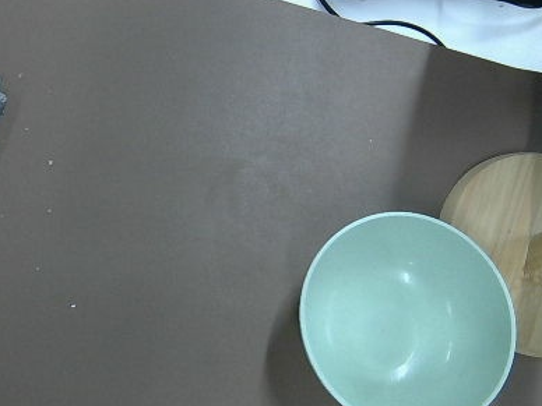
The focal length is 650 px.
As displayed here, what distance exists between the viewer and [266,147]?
47.2cm

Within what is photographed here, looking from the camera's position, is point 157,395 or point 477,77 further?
point 477,77

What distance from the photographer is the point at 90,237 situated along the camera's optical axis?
1.409ft

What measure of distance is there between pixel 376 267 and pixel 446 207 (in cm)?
8.0

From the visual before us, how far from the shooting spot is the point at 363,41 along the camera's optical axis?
1.684 ft

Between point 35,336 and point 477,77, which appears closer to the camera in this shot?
point 35,336

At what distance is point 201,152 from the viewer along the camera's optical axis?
1.517 feet

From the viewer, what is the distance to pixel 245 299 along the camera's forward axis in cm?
43.4

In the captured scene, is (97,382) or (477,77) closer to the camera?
(97,382)

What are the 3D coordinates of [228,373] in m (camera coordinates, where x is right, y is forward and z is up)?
(-0.028, 0.417, -0.112)

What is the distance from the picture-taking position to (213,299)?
0.430 meters

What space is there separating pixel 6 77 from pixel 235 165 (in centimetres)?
17.4

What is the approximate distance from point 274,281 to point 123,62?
0.638 feet

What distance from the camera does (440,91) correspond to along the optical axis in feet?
1.675

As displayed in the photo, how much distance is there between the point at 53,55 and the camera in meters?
0.467

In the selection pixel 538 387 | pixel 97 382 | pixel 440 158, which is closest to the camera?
pixel 97 382

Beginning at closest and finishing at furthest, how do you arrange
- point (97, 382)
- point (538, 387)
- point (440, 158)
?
point (97, 382)
point (538, 387)
point (440, 158)

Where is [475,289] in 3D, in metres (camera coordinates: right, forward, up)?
(0.131, 0.419, -0.056)

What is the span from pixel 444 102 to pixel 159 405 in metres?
0.308

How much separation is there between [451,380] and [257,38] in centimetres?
28.2

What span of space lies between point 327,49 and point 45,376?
31.3 cm

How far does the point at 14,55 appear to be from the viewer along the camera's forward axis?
18.17 inches

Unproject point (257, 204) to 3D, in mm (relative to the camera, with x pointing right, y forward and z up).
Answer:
(-10, 457, -1)
